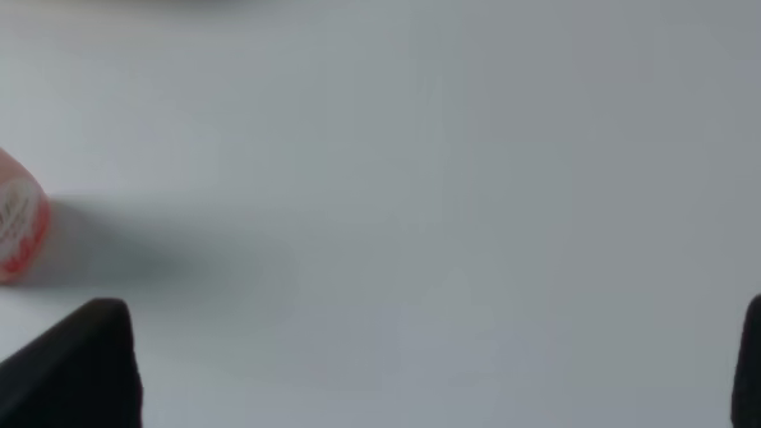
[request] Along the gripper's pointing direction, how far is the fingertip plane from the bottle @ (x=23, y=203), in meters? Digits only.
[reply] 0.234
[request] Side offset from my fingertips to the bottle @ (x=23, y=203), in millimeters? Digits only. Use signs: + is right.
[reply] -188
